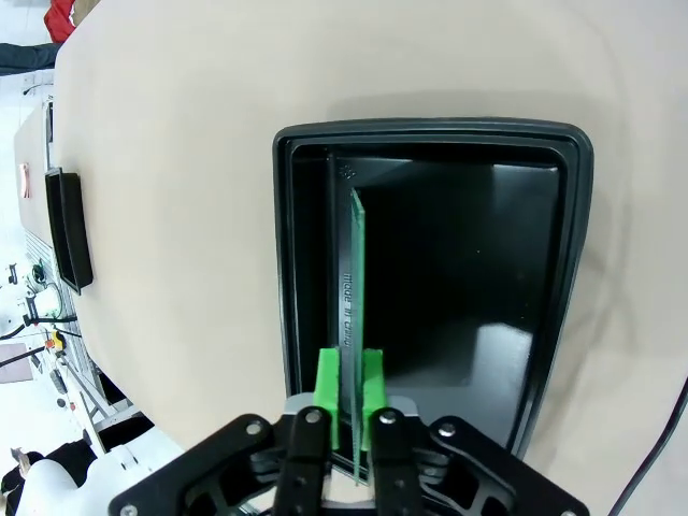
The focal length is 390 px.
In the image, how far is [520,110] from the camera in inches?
5.40

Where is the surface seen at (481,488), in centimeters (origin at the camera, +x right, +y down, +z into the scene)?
(3.5, 5.6, 8.2)

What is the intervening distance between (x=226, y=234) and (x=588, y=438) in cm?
25.9

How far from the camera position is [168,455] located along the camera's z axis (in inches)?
25.12

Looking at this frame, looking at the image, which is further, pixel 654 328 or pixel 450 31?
pixel 450 31

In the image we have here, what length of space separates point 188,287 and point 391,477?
0.280 meters

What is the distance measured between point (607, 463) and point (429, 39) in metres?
0.224

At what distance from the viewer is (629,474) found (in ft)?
0.446

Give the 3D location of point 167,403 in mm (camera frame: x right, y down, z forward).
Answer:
(-222, 169, 426)

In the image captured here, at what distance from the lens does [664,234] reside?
0.372 feet

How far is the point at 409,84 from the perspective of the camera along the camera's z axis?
163 mm

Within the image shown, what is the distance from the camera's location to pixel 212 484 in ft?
0.266

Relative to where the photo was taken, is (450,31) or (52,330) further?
(52,330)

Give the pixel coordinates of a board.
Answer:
(354,312)

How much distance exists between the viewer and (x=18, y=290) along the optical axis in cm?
177.6

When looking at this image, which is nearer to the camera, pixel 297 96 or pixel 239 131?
pixel 297 96

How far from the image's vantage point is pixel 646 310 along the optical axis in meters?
0.124

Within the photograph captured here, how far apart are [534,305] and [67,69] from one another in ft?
2.257
